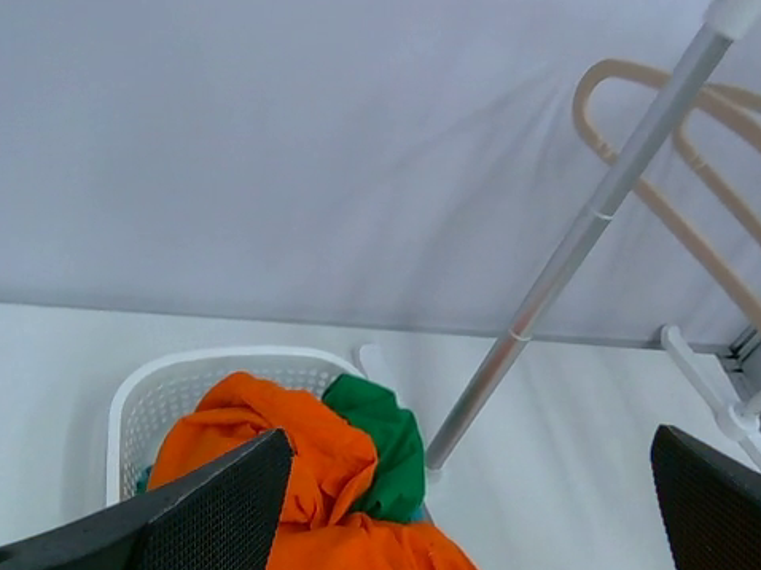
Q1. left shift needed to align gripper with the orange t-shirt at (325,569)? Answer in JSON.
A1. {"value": true}

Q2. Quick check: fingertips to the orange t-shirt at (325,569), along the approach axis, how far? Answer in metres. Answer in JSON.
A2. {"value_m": 0.093}

